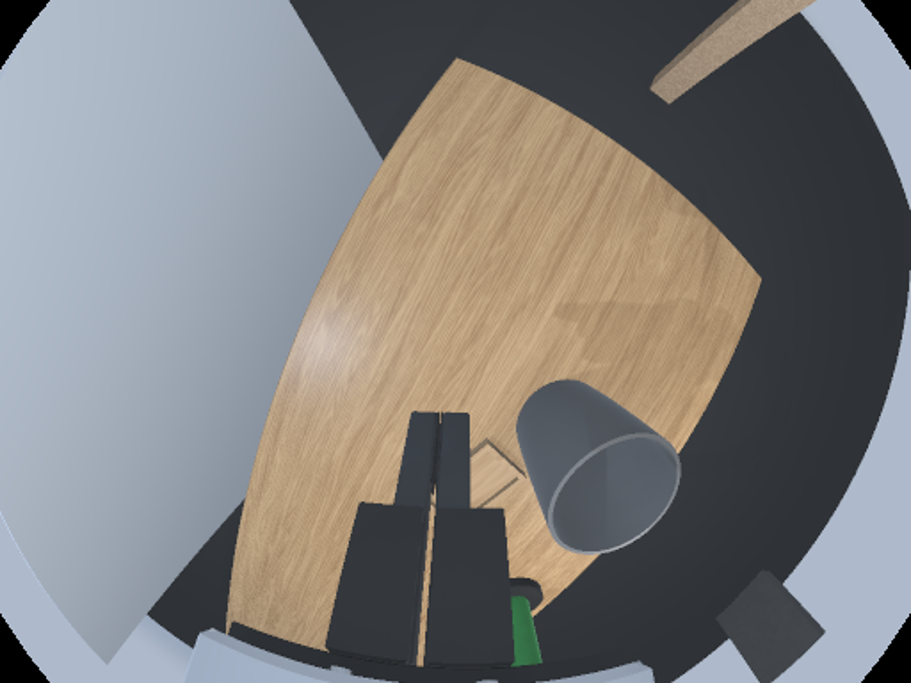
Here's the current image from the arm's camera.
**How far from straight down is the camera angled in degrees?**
10

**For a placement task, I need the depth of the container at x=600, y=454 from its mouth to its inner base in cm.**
14.6

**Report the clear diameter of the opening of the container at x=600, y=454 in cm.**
10.6

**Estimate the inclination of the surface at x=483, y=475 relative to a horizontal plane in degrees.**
0

